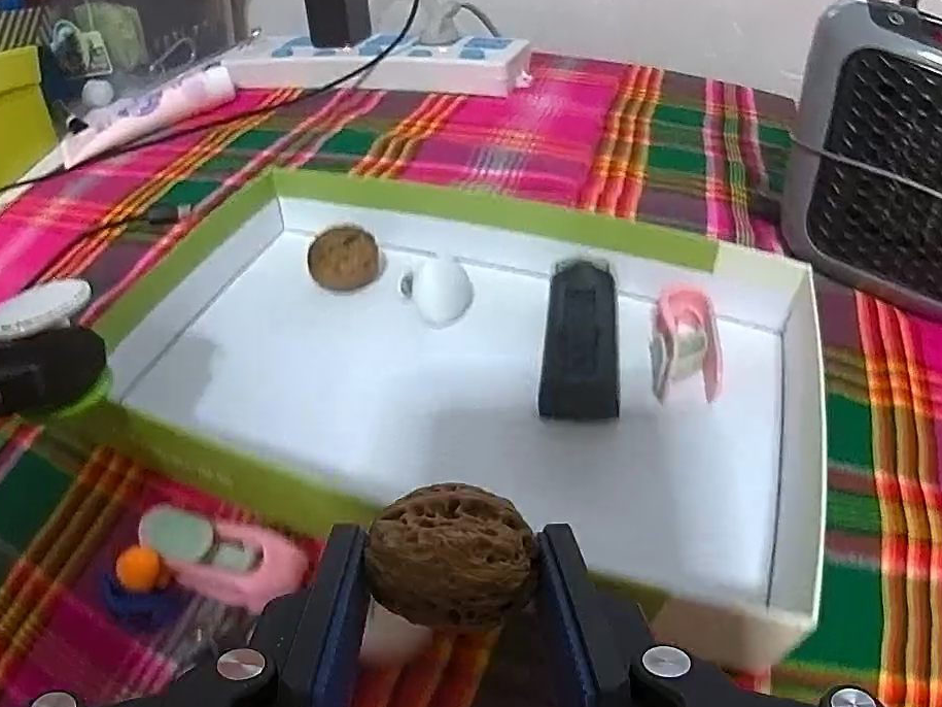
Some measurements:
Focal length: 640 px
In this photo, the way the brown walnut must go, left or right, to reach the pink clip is right.
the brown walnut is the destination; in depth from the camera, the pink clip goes closer
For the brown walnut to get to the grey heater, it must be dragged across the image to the right.
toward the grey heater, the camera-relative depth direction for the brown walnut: farther
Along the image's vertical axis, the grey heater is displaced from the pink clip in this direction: up.
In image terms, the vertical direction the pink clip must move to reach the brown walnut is down.
